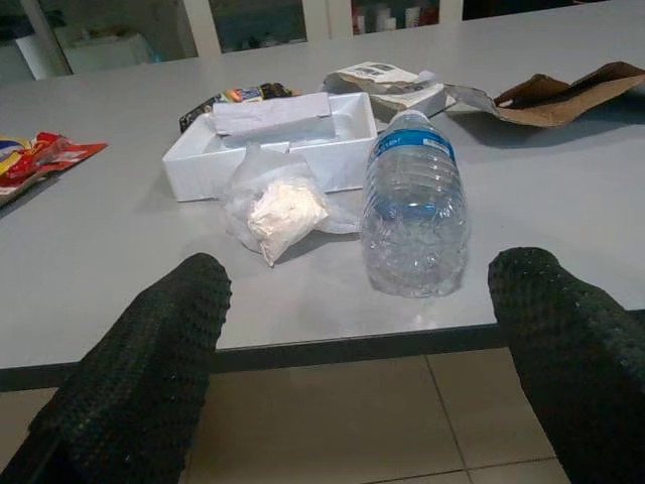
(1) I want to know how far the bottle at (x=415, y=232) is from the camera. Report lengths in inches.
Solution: The bottle at (x=415, y=232) sits about 7.0 inches away.
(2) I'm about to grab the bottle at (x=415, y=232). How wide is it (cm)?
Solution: roughly 4.8 centimeters
